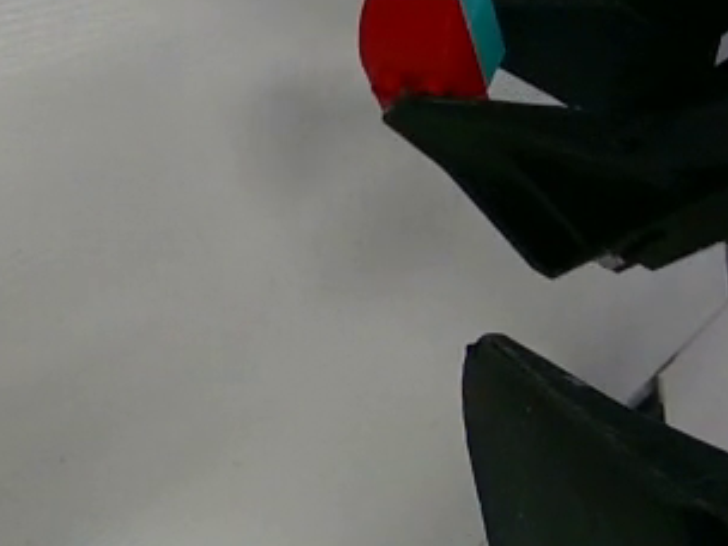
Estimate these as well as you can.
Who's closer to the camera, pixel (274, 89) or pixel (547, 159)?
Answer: Pixel (547, 159) is closest.
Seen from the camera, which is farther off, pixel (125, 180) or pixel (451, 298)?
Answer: Pixel (451, 298) lies farther out.
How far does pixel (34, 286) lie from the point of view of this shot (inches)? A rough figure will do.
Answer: Estimated at 13 inches.
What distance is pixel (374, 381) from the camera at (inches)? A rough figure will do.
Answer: Maybe 19 inches.
